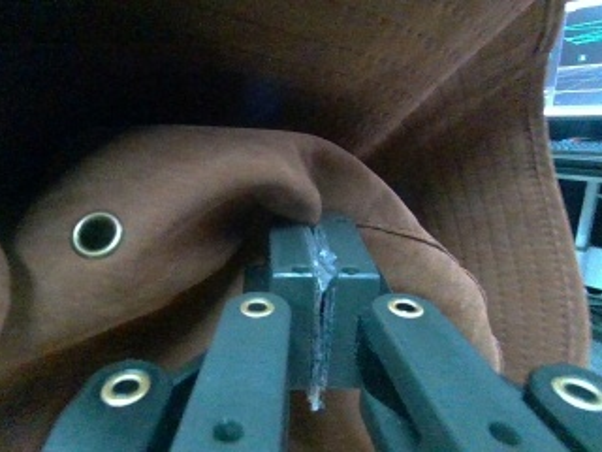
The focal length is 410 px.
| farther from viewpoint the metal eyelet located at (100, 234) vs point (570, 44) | point (570, 44) |
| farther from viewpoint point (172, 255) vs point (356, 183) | point (356, 183) |
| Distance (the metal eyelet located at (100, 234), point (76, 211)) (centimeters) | 0.7 |
